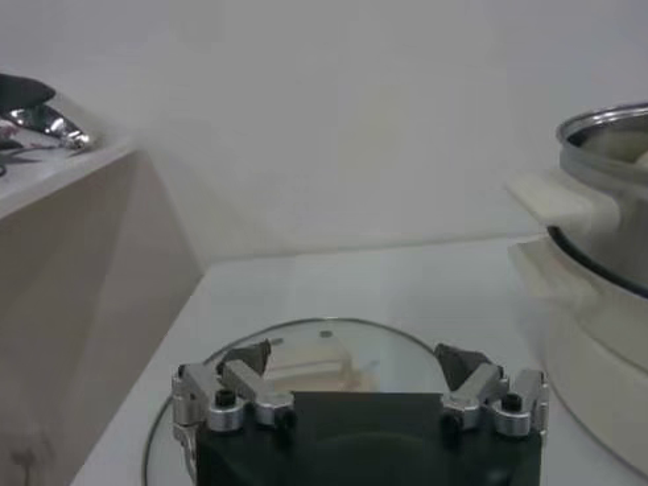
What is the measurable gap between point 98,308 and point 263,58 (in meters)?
0.511

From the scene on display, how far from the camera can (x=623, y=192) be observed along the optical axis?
241 millimetres

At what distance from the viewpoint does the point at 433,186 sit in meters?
0.626

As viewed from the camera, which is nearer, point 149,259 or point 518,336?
point 518,336

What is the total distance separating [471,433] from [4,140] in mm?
652

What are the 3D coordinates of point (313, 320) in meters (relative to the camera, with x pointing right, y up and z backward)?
(-0.012, -0.090, -0.511)

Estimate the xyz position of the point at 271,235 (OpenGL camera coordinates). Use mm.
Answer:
(-82, 11, -682)

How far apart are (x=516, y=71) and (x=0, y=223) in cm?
80.8

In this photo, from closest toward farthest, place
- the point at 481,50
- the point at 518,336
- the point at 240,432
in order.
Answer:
the point at 240,432
the point at 518,336
the point at 481,50

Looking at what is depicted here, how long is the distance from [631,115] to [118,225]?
0.687m

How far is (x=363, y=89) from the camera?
580 millimetres

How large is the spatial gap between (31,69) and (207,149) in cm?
25.9

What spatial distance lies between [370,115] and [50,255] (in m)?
0.566

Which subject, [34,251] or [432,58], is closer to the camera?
[432,58]

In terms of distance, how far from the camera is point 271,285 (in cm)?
60.7

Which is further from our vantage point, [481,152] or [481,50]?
[481,152]

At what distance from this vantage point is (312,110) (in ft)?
1.962

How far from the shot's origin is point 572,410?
341 millimetres

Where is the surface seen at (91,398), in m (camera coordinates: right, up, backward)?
(-0.453, -0.303, -0.858)

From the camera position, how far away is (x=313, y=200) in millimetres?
651

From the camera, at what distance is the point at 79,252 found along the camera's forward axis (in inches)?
28.45

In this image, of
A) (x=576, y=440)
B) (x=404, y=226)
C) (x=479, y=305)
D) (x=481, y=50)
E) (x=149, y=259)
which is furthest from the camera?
(x=149, y=259)

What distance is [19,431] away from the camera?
0.919 m
